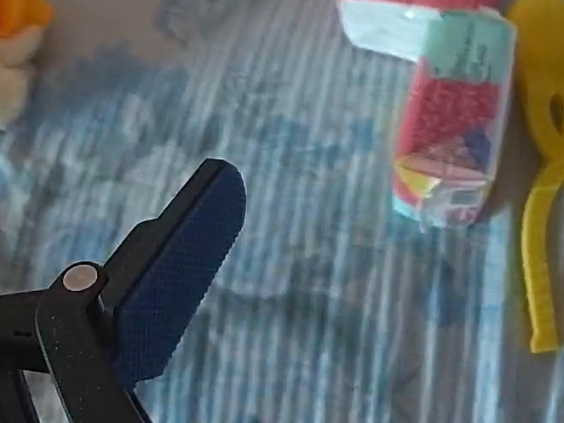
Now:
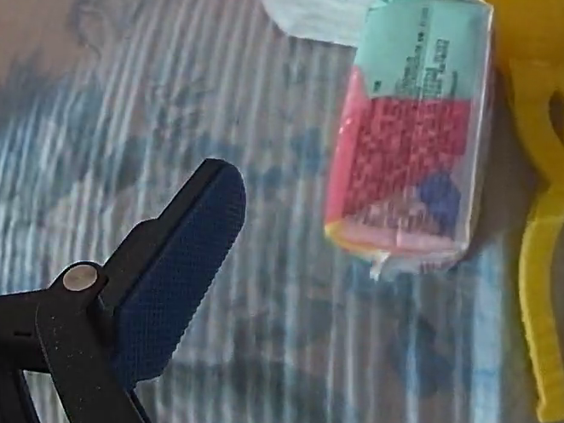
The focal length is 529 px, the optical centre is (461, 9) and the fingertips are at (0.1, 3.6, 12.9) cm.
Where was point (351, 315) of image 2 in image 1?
[388, 258]
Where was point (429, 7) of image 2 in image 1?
[474, 22]
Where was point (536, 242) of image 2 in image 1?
[536, 205]
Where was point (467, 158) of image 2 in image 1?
[496, 121]
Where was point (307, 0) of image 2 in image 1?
[379, 17]
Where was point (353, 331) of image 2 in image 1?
[389, 271]
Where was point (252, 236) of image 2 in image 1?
[313, 194]
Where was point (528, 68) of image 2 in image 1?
[537, 77]
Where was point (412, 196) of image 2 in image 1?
[459, 142]
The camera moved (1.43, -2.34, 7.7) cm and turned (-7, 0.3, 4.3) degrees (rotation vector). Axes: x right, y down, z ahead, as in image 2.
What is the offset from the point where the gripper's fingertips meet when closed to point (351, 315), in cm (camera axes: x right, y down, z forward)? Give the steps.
In image 1: (388, 258)
Lens distortion: too large to triangulate
Estimated depth ≈ 18.0 cm
Right of the camera ≈ -4.4 cm
Down from the camera ≈ 12.1 cm
From the fingertips = (right, down, depth) - fingertips = (-4.4, 12.1, 18.0) - (0.1, 3.6, 12.9) = (-4.5, 8.5, 5.1) cm
Between the fingers? no
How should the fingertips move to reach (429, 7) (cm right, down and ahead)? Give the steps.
In image 1: (474, 22)
Lens distortion: small
Corrected for the turn = (474, 22) rotated by (7, -0.3, -4.3) degrees = (470, -44)
Disparity in y = -44 - 7 = -51 px
Pixels from centre = -44 - 9 = -53 px
Depth = (focal length × move down - pixels from centre × move ahead) / disparity = (529 × (-2.34) - (-53) × 7.7) / (-51) = (-1237.86 - (-408.1)) / (-51) = -829.76 / (-51) = 16.3 cm
Right of the camera = (x - centre x) × depth / focal length = (429 - 461) × 16.3 / 529 = -1.0 cm
Down from the camera = (y - centre y) × depth / focal length = (7 - 9) × 16.3 / 529 = -0.1 cm
From the fingertips = (right, down, depth) - fingertips = (-1.0, -0.1, 16.3) - (0.1, 3.6, 12.9) = (-1.1, -3.7, 3.4) cm
Between the fingers? no
